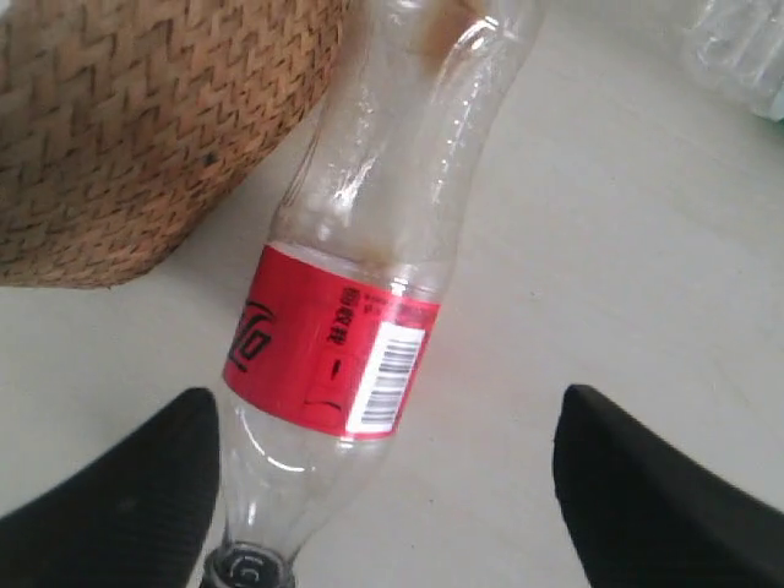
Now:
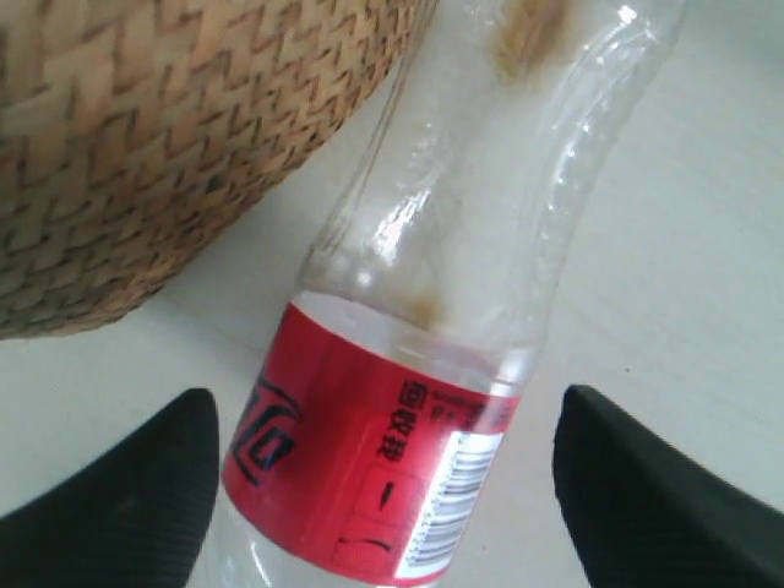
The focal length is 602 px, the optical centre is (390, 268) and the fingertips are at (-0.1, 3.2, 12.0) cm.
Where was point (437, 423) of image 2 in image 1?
[369, 317]
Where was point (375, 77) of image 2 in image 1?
[325, 77]
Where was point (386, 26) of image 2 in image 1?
[328, 39]
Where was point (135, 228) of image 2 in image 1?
[160, 189]
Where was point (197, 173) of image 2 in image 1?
[198, 150]
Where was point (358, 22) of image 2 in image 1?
[303, 39]
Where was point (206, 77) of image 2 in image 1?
[199, 84]
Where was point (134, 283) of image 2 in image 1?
[158, 237]
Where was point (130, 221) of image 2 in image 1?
[156, 183]
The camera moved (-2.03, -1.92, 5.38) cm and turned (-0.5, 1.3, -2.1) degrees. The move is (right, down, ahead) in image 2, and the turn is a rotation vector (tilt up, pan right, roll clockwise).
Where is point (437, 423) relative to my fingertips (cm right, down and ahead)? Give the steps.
Match in image 1: (369, 317)
Lens distortion: small
Corrected for the turn = (369, 317) rotated by (0.5, -1.3, 2.1) degrees = (354, 311)
Disparity in y = 311 − 423 = -112 px
Pixels from centre = 311 − 268 = 43 px
Depth = (focal length × move down − pixels from centre × move ahead) ÷ disparity = (602 × (-1.92) − 43 × 5.38) ÷ (-112) = (-1155.84 − 231.34) ÷ (-112) = -1387.18 ÷ (-112) = 12.4 cm
Right of the camera = (x − centre x) × depth ÷ focal length = (437 − 390) × 12.4 ÷ 602 = 1.0 cm
Down from the camera = (y − centre y) × depth ÷ focal length = (423 − 268) × 12.4 ÷ 602 = 3.2 cm
Offset = (right, down, depth) − fingertips = (1.0, 3.2, 12.4) − (-0.1, 3.2, 12.0) = (1.1, 0.0, 0.4) cm
Would closing now pinch that exact spot? yes
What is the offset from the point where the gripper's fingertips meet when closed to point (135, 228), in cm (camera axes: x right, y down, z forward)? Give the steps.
Match in image 1: (160, 189)
Lens distortion: small
Corrected for the turn = (160, 189) rotated by (0.5, -1.3, 2.1) degrees = (147, 174)
Disparity in y = 174 − 228 = -54 px
Pixels from centre = 174 − 268 = -94 px
Depth = (focal length × move down − pixels from centre × move ahead) ÷ disparity = (602 × (-1.92) − (-94) × 5.38) ÷ (-54) = (-1155.84 − (-505.72)) ÷ (-54) = -650.12 ÷ (-54) = 12.0 cm
Right of the camera = (x − centre x) × depth ÷ focal length = (135 − 390) × 12.0 ÷ 602 = -5.1 cm
Down from the camera = (y − centre y) × depth ÷ focal length = (228 − 268) × 12.0 ÷ 602 = -0.8 cm
Offset = (right, down, depth) − fingertips = (-5.1, -0.8, 12.0) − (-0.1, 3.2, 12.0) = (-5.0, -4.0, 0.0) cm
Would closing now pinch that exact spot? no
